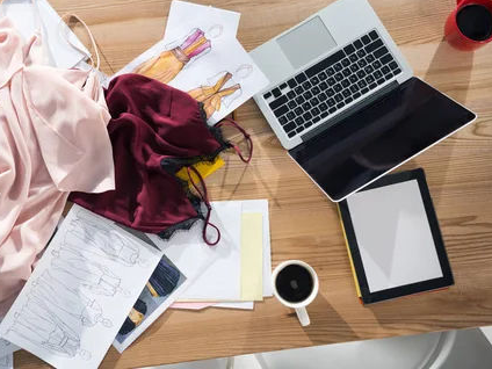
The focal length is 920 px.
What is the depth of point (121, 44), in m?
1.96
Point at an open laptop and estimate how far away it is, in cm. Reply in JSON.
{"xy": [348, 98], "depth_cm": 193.2}
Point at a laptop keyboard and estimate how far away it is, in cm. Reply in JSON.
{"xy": [332, 84], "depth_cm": 193.3}
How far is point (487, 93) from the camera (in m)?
1.95
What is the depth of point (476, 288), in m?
1.88
